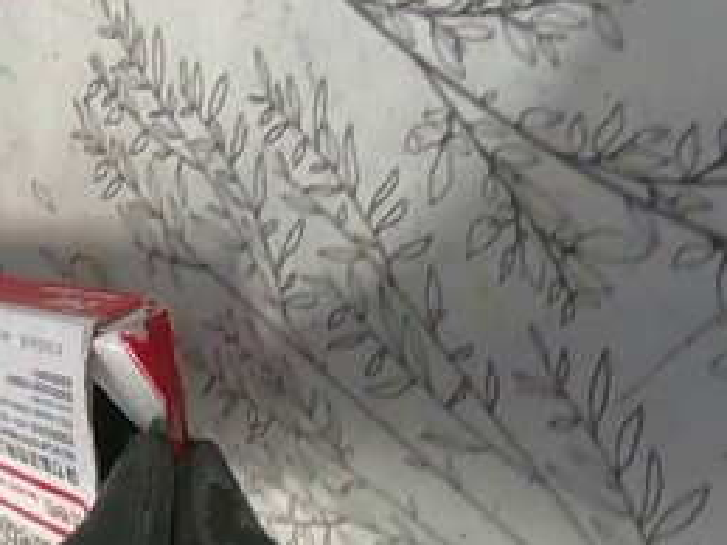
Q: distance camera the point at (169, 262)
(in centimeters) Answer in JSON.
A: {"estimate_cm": 15.4}
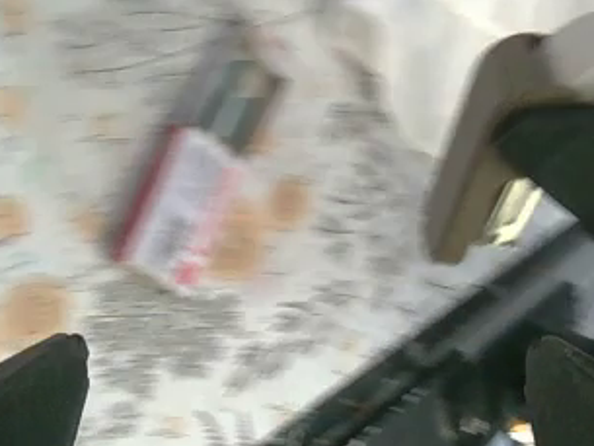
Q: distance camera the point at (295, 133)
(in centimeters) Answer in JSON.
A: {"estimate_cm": 39.9}
